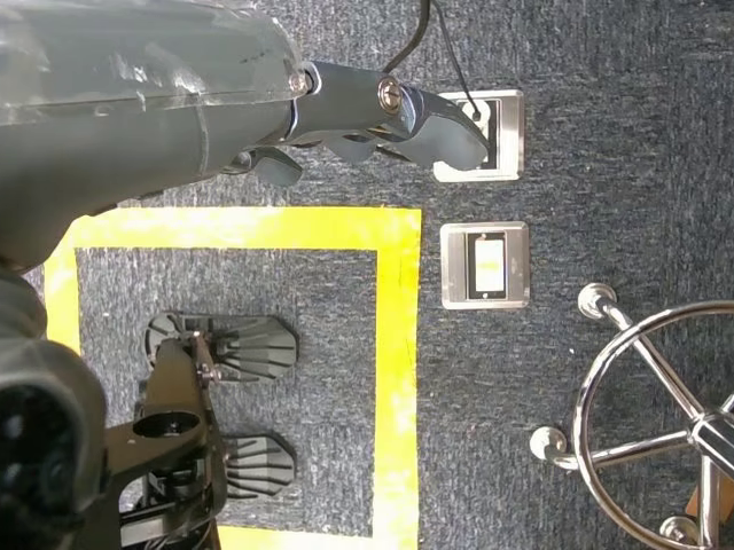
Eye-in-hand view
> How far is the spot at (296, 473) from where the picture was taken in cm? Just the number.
76.9
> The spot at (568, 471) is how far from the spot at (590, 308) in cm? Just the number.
25.0
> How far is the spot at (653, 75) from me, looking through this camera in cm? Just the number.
67.1
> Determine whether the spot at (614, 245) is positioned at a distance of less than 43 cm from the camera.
nope
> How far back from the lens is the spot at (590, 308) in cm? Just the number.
69.7
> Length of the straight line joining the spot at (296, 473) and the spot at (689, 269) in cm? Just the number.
64.9
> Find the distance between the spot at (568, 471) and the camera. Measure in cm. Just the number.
73.7
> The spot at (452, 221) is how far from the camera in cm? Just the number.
71.1
